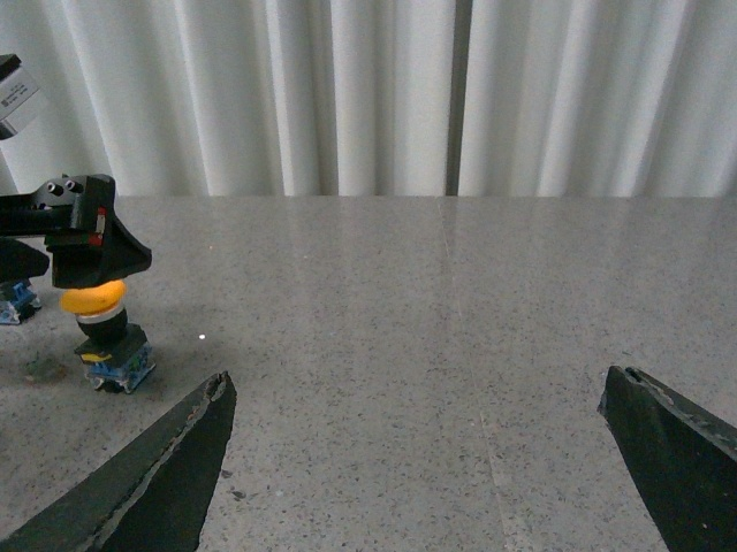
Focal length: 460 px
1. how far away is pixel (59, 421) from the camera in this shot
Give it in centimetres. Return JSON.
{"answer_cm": 30.0}
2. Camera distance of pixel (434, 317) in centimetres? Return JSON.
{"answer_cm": 40.3}
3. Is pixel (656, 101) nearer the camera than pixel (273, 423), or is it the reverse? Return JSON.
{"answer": "pixel (273, 423)"}
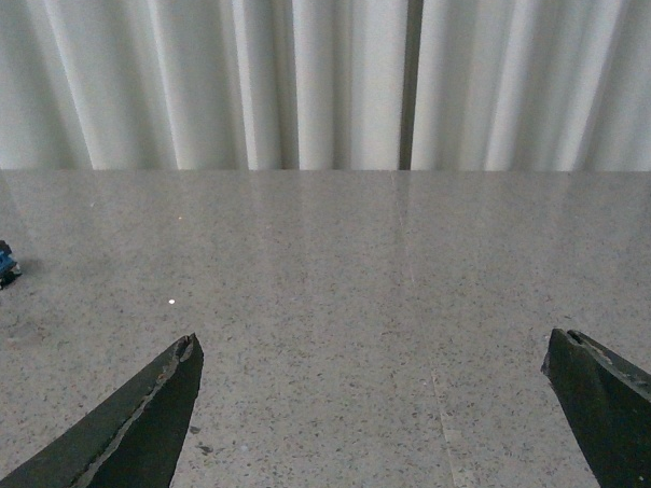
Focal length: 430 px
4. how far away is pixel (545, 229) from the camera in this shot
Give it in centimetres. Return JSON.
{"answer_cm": 49.7}
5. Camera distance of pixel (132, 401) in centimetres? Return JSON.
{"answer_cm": 7.4}
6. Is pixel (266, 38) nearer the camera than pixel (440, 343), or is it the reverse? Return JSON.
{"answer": "pixel (440, 343)"}
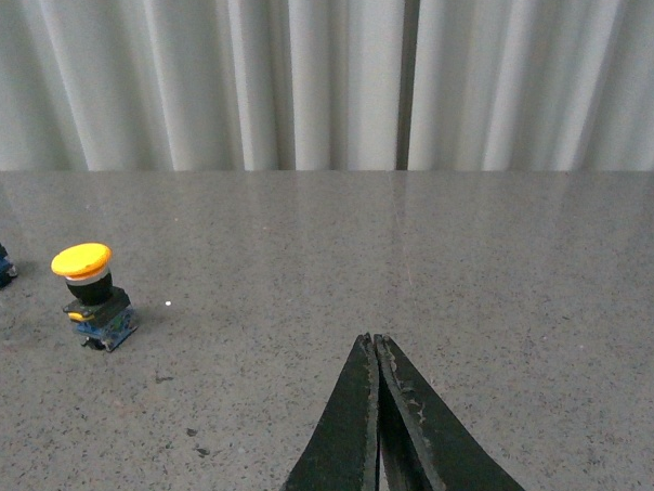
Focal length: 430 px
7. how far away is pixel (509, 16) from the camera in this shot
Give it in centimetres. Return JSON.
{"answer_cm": 57.8}
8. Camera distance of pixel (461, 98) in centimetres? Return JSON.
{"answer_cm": 65.2}
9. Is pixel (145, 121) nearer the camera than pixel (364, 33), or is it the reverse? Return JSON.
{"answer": "pixel (364, 33)"}
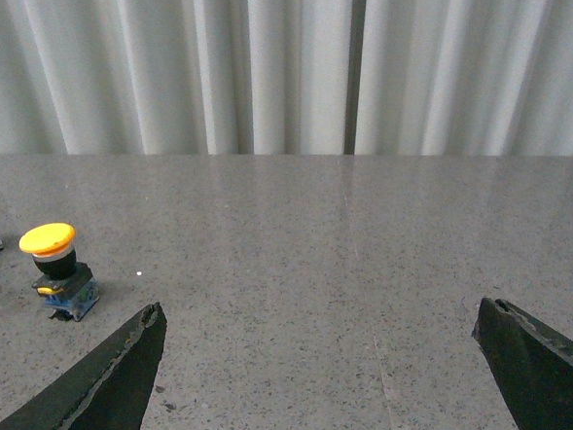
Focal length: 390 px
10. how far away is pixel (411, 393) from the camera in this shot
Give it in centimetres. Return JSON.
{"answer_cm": 26.1}
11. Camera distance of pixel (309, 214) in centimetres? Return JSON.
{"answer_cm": 48.4}
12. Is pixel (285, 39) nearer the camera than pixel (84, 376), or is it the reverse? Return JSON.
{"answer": "pixel (84, 376)"}
